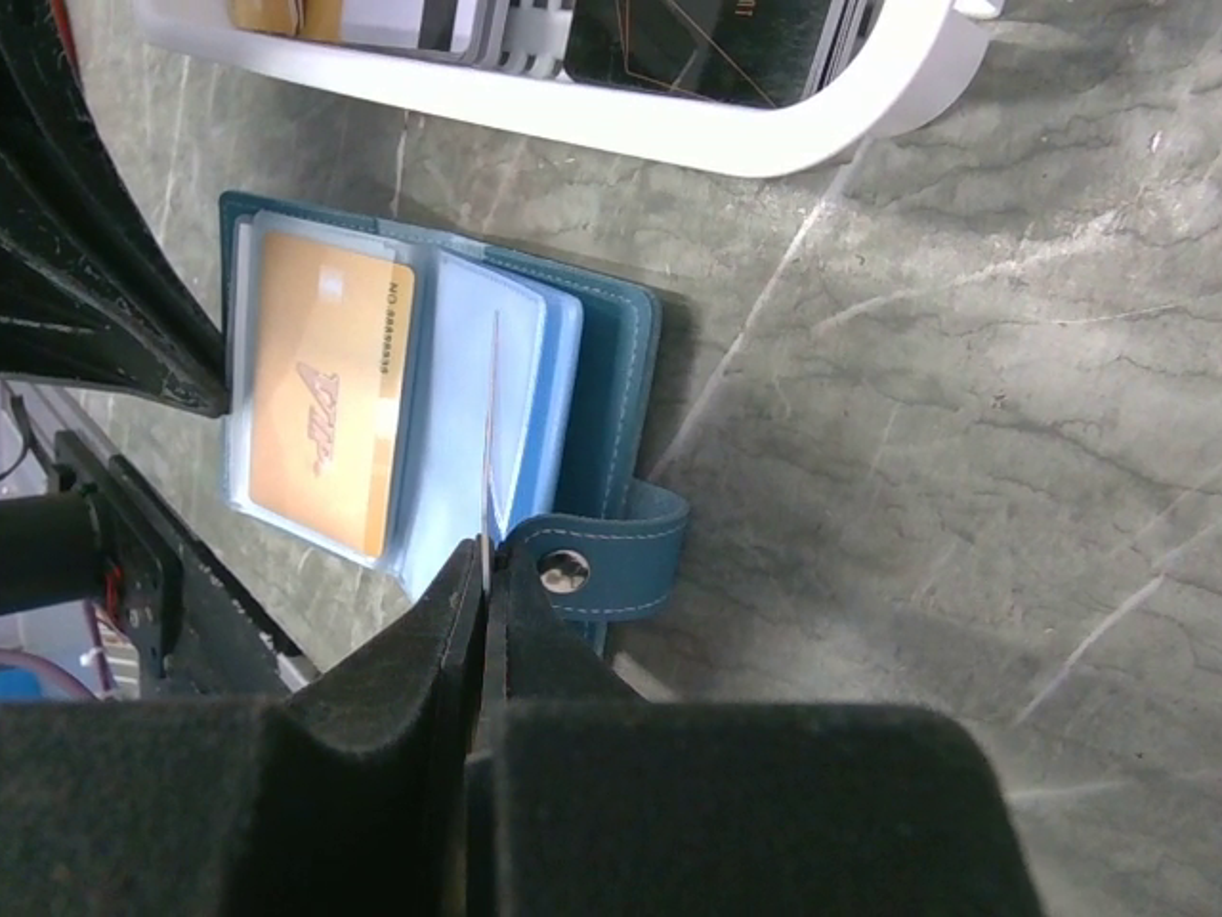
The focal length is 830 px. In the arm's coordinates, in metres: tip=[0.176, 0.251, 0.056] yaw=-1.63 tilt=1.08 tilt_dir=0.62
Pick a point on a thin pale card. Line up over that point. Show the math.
Thin pale card: at (487, 423)
Where the gripper would land: (643, 529)
Error right in the image ≈ -0.034 m
Error up in the image ≈ 0.022 m
Image right, in the arm's axes = (cos(yaw), sin(yaw)) = (cos(-1.63), sin(-1.63)) = (-0.059, -0.998)
Image up, in the arm's axes = (-sin(yaw), cos(yaw)) = (0.998, -0.059)
Move = error right × image right + error up × image up = -0.034 × (-0.059, -0.998) + 0.022 × (0.998, -0.059) = (0.024, 0.033) m
New position = tip + move = (0.176, 0.251) + (0.024, 0.033) = (0.200, 0.284) m
Length of the move = √(0.024² + 0.033²) = 0.041 m
Lined up already (within 0.02 m)? 0.041 ≥ 0.02, so no
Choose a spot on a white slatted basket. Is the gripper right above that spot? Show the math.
White slatted basket: at (560, 115)
Where the gripper would land: (643, 529)
Error right in the image ≈ 0.015 m (measured in the arm's xy plane; from this camera angle, the point appears left of the landing spot)
Error up in the image ≈ 0.074 m
Image right, in the arm's axes = (cos(yaw), sin(yaw)) = (cos(-1.63), sin(-1.63)) = (-0.059, -0.998)
Image up, in the arm's axes = (-sin(yaw), cos(yaw)) = (0.998, -0.059)
Move = error right × image right + error up × image up = 0.015 × (-0.059, -0.998) + 0.074 × (0.998, -0.059) = (0.073, -0.019) m
New position = tip + move = (0.176, 0.251) + (0.073, -0.019) = (0.249, 0.232) m
Length of the move = √(0.073² + (-0.019)²) = 0.075 m
Lined up (within 0.02 m)? 0.075 ≥ 0.02, so no
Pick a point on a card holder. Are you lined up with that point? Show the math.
Card holder: at (619, 383)
Where the gripper would land: (643, 529)
Error right in the image ≈ -0.001 m
Error up in the image ≈ 0.031 m
Image right, in the arm's axes = (cos(yaw), sin(yaw)) = (cos(-1.63), sin(-1.63)) = (-0.059, -0.998)
Image up, in the arm's axes = (-sin(yaw), cos(yaw)) = (0.998, -0.059)
Move = error right × image right + error up × image up = -0.001 × (-0.059, -0.998) + 0.031 × (0.998, -0.059) = (0.031, -0.001) m
New position = tip + move = (0.176, 0.251) + (0.031, -0.001) = (0.207, 0.250) m
Length of the move = √(0.031² + (-0.001)²) = 0.031 m
Lined up (within 0.02 m)? 0.031 ≥ 0.02, so no
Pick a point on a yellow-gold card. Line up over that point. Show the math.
Yellow-gold card: at (319, 392)
Where the gripper would land: (643, 529)
Error right in the image ≈ -0.107 m
Error up in the image ≈ 0.027 m
Image right, in the arm's axes = (cos(yaw), sin(yaw)) = (cos(-1.63), sin(-1.63)) = (-0.059, -0.998)
Image up, in the arm's axes = (-sin(yaw), cos(yaw)) = (0.998, -0.059)
Move = error right × image right + error up × image up = -0.107 × (-0.059, -0.998) + 0.027 × (0.998, -0.059) = (0.033, 0.105) m
New position = tip + move = (0.176, 0.251) + (0.033, 0.105) = (0.209, 0.356) m
Length of the move = √(0.033² + 0.105²) = 0.110 m
Lined up already (within 0.02 m)? 0.110 ≥ 0.02, so no
